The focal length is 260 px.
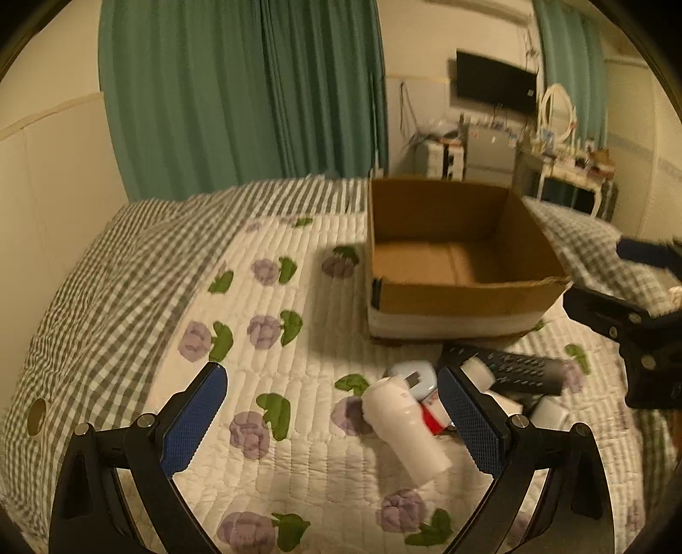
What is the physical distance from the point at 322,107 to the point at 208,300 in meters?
2.10

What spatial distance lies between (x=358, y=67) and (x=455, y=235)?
6.603 ft

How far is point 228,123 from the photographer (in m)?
1.22

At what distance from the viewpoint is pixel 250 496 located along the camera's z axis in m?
0.16

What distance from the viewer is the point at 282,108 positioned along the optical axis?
1743 millimetres

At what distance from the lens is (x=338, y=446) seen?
0.20m

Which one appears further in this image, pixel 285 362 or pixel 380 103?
pixel 380 103

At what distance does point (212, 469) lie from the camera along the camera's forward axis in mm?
179

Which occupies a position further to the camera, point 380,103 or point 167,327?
point 380,103

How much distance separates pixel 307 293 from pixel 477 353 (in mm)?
215

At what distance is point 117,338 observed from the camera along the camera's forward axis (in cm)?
22.2

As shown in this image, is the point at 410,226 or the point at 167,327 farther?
the point at 410,226

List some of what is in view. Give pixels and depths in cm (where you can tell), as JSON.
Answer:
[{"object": "cluttered white dresser", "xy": [571, 166]}, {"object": "fridge", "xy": [489, 149], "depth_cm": 136.0}, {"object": "white bottle", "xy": [405, 431], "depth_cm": 17.7}, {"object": "black remote", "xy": [519, 368], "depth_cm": 20.6}, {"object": "floral quilt", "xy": [273, 341], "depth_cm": 28.1}, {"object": "grey checked cover", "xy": [106, 277]}]

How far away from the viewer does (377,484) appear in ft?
0.56

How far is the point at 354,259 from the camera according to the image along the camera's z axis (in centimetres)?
37.8

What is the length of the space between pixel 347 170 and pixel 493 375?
7.038ft

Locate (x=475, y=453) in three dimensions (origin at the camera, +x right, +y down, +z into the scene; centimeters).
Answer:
(4.9, 5.5, 6.7)

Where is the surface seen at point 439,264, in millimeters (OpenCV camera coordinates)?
(157, -40, 356)
